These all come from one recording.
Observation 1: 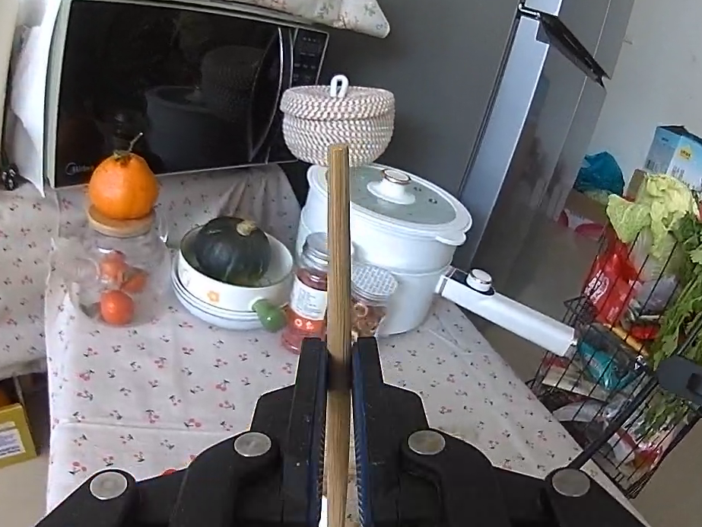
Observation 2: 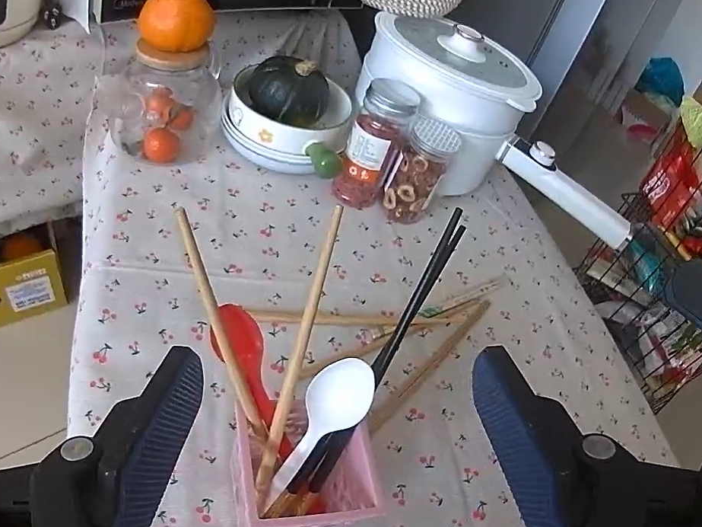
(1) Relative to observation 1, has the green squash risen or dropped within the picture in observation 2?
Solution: Risen
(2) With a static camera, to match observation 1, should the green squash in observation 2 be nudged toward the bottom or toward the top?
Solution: Toward the bottom
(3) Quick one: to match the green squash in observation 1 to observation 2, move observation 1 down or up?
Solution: Up
